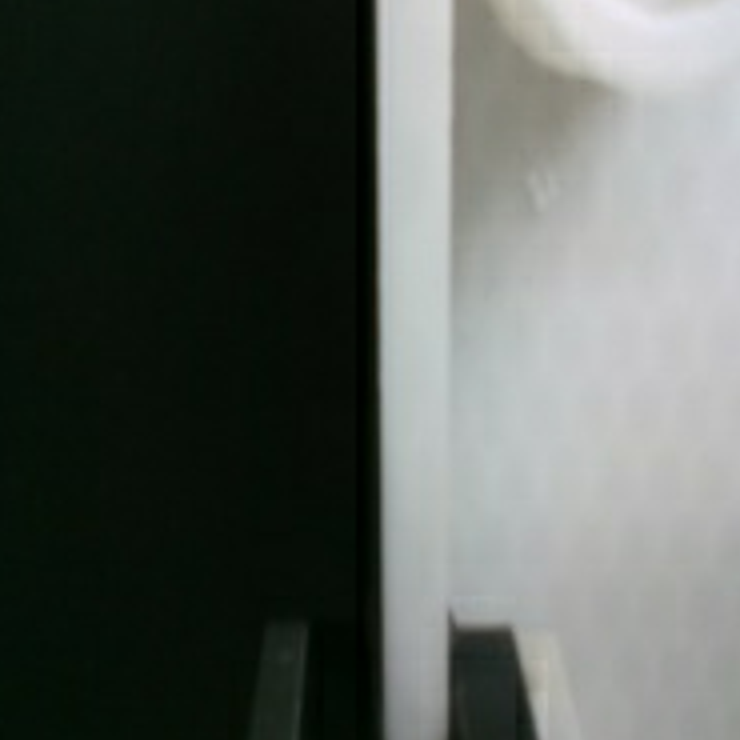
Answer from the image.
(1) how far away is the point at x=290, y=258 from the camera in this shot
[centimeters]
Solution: 9.1 centimeters.
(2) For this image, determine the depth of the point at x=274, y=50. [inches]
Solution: 3.4 inches.
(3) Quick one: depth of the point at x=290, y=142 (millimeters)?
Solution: 88 millimeters.
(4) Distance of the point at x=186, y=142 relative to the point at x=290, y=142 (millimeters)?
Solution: 15 millimeters.
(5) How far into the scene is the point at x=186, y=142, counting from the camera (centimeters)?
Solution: 8.9 centimeters.
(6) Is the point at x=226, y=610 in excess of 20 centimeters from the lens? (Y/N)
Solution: N.
